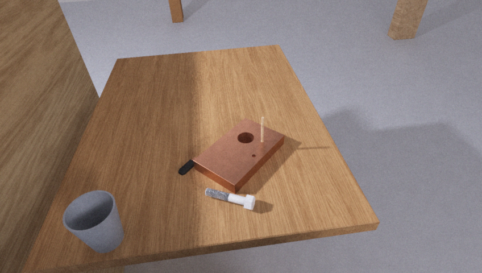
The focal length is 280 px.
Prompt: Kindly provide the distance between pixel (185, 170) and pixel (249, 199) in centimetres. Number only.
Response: 16.3

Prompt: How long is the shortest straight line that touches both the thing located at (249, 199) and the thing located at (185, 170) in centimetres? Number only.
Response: 7.3

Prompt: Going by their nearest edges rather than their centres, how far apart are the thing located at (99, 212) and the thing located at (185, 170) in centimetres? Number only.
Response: 14.9

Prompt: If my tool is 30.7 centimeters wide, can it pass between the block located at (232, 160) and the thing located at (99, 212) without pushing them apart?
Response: no

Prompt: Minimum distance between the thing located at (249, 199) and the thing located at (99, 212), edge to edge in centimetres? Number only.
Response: 15.4

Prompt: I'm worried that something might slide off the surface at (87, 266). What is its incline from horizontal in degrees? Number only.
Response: 90

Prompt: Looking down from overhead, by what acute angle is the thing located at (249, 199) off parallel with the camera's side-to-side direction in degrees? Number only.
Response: 18

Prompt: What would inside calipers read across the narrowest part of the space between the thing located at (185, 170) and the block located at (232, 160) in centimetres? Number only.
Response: 0.6

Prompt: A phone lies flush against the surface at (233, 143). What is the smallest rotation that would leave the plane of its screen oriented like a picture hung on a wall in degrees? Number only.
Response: 90

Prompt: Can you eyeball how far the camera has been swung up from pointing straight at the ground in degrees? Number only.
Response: 49

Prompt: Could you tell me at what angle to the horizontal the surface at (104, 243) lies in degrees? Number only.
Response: 82

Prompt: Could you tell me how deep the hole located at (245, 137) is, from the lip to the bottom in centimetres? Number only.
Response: 2.4

